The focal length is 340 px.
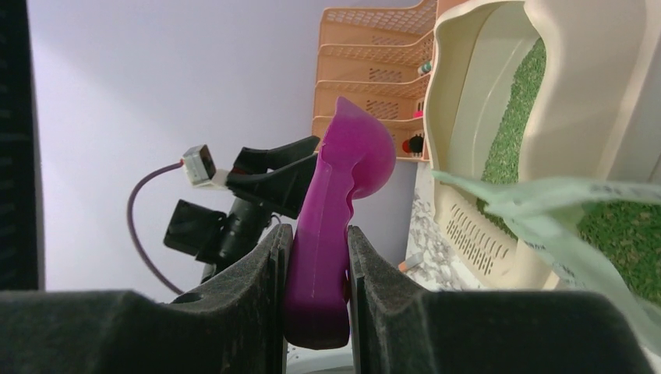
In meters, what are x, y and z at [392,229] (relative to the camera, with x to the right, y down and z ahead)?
(0.170, 0.114, 0.958)

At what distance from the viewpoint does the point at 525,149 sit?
0.30m

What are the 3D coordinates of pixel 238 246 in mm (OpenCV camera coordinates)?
(-132, 81, 478)

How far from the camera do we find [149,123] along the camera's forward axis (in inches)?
32.16

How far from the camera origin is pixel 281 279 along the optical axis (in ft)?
0.35

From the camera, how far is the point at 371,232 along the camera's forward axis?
0.95 m

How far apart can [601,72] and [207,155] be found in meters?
0.43

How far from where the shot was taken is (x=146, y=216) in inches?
33.38

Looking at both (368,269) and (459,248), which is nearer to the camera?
(368,269)

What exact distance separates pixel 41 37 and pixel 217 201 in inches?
20.86

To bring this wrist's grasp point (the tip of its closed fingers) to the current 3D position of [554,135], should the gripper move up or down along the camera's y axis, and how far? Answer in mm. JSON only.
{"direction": "up", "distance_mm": 65}

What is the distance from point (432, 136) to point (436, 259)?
0.33 metres

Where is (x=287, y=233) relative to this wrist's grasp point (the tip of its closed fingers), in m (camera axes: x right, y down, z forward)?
(-0.012, -0.002, -0.019)

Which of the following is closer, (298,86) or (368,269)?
(368,269)

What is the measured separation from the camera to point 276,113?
85.6 centimetres

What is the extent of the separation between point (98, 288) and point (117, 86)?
0.52 meters

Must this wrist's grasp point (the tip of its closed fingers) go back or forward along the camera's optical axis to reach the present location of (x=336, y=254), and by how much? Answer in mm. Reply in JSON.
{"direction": "back", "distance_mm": 23}

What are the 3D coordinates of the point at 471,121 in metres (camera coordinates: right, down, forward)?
(0.224, -0.108, 0.543)

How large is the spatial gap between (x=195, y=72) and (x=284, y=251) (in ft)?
2.70

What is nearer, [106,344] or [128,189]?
[106,344]

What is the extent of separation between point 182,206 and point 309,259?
0.40 meters

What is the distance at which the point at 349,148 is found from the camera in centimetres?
19.8

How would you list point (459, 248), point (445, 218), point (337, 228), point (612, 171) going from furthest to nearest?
1. point (445, 218)
2. point (459, 248)
3. point (612, 171)
4. point (337, 228)

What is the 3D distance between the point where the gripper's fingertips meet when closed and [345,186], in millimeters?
29

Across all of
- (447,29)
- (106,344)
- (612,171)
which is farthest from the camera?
(447,29)

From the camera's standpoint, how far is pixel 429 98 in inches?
19.56

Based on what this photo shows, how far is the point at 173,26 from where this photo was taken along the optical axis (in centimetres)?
78.7
